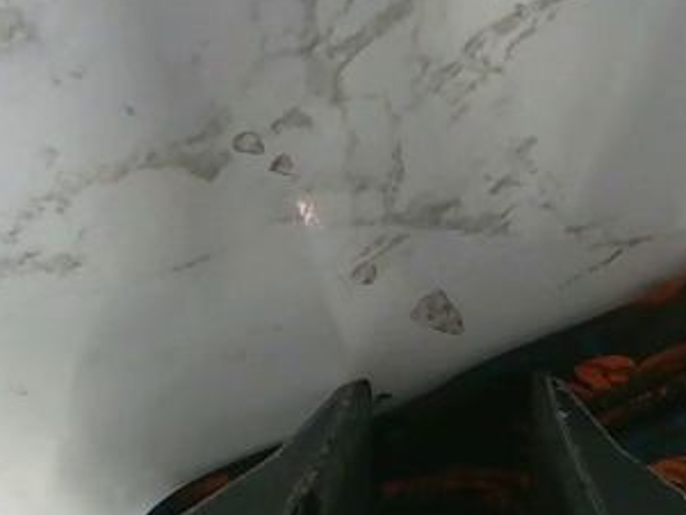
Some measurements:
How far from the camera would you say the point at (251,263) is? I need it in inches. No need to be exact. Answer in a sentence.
The point at (251,263) sits 5 inches from the camera.
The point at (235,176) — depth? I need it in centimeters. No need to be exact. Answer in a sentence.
Measured from the camera, the point at (235,176) is 12 centimeters away.
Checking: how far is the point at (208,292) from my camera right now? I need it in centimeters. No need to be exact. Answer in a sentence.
In camera coordinates, the point at (208,292) has a depth of 13 centimeters.
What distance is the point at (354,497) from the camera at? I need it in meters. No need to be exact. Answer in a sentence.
From the lens, the point at (354,497) is about 0.12 meters away.
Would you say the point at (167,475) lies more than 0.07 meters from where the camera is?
Yes
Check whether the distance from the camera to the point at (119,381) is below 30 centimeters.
Yes
